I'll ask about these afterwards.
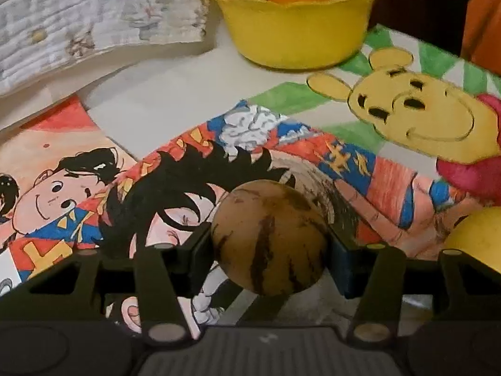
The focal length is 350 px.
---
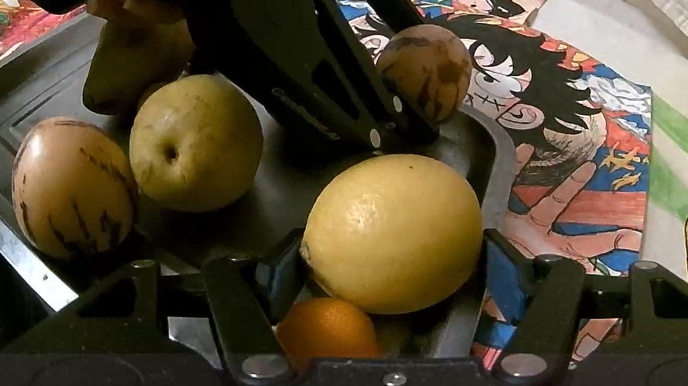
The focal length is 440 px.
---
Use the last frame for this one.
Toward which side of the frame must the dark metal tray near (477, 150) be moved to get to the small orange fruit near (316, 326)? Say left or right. left
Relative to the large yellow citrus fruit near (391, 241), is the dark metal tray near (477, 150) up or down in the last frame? up
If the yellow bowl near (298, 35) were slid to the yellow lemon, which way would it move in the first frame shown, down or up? down
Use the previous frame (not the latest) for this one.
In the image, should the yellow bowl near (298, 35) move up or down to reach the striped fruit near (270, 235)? down
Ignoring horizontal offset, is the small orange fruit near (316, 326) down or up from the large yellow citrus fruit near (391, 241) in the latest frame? down
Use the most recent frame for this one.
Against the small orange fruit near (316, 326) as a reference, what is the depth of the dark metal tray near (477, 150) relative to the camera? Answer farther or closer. farther
